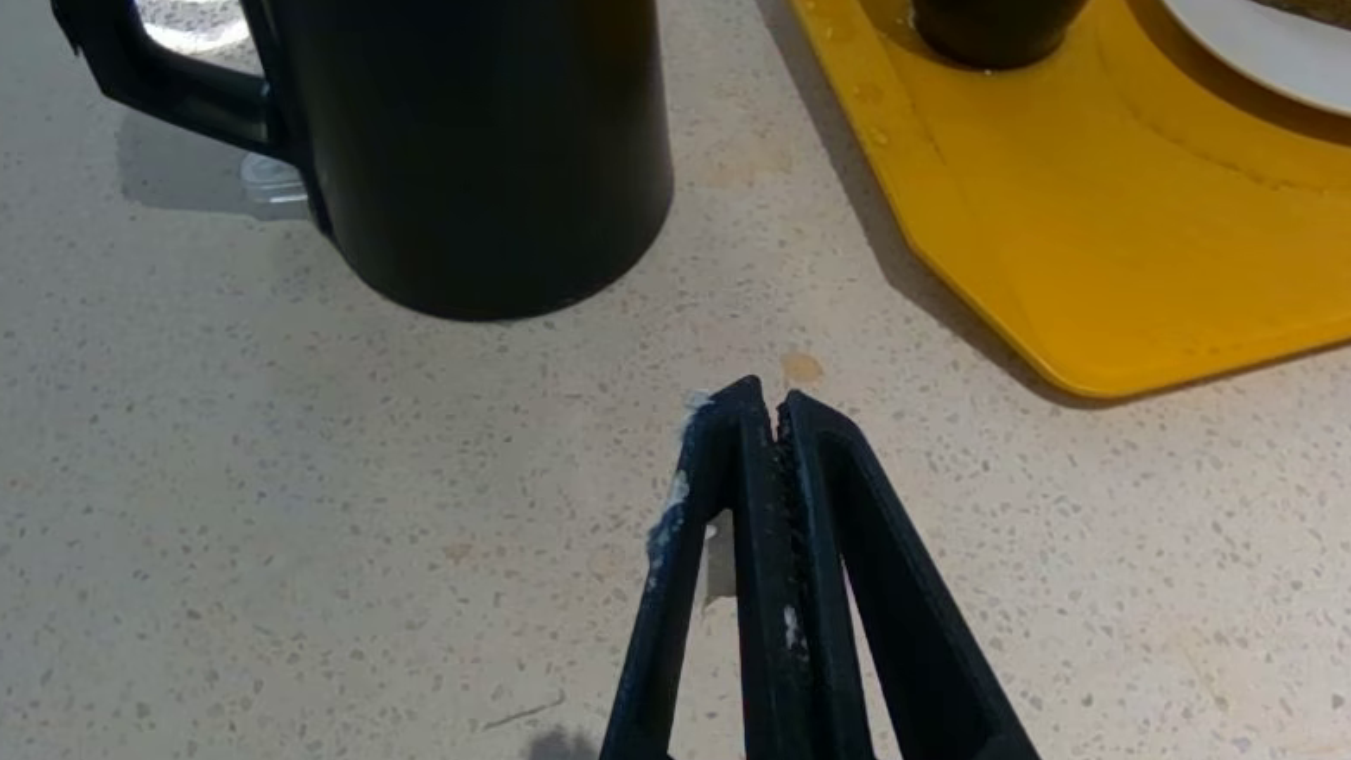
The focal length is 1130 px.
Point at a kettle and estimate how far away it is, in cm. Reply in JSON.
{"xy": [460, 61], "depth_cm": 31.5}
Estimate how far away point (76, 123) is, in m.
0.461
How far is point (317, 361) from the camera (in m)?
0.400
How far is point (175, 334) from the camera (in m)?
0.406
